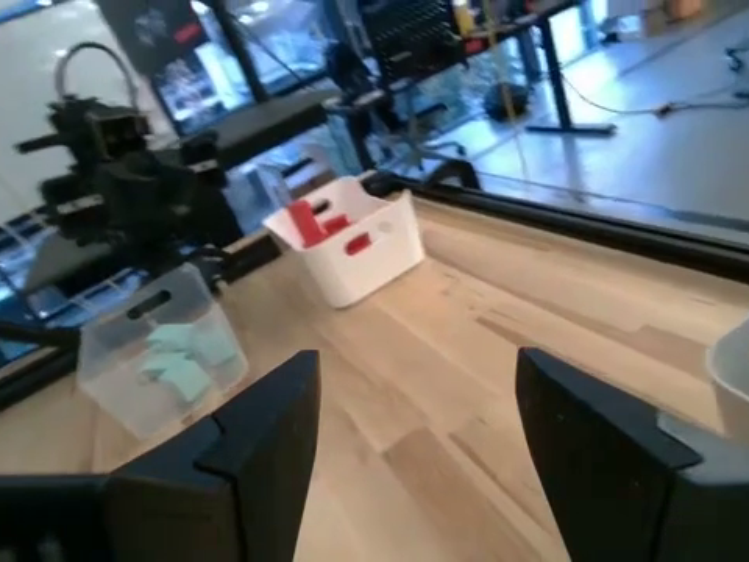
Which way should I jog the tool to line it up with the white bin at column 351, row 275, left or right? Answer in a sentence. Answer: The white bin at column 351, row 275 lies to the gripper's left.
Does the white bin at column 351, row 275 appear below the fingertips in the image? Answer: No.
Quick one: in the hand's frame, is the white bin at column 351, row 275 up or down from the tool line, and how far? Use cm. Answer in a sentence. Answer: The TCP, moving up or down in the gripper frame to center on the white bin at column 351, row 275, needs to go 12.6 centimetres down.
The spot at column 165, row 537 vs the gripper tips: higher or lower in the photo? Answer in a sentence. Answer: In the photo, the spot at column 165, row 537 appears lower than the gripper tips.
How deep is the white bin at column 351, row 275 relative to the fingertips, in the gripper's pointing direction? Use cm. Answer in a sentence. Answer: Ignoring sideways offset, the white bin at column 351, row 275 is ahead of the fingertips along the gripper's pointing direction by 41.0 centimetres.
